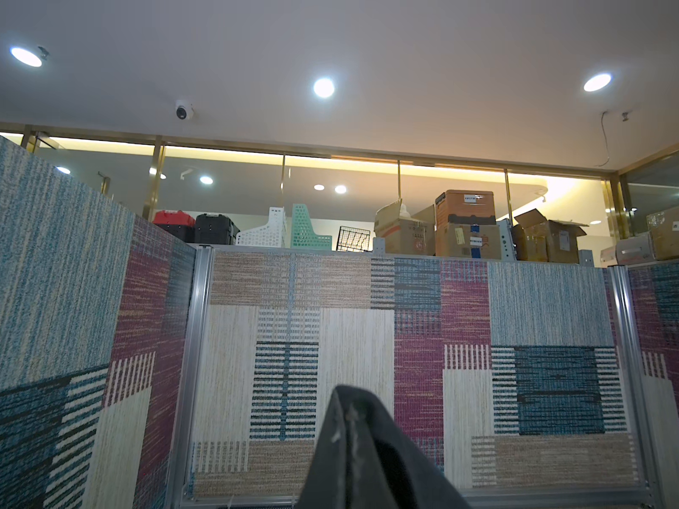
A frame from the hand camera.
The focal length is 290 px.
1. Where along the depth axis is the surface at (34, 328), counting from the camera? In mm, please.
312 millimeters
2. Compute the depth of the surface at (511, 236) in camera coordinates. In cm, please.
194.3 centimeters
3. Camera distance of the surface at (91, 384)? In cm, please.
40.3 centimeters
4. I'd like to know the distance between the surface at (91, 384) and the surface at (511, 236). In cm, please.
218.7 centimeters
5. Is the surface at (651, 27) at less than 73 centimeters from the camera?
no
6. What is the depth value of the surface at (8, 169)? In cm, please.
27.3 centimeters
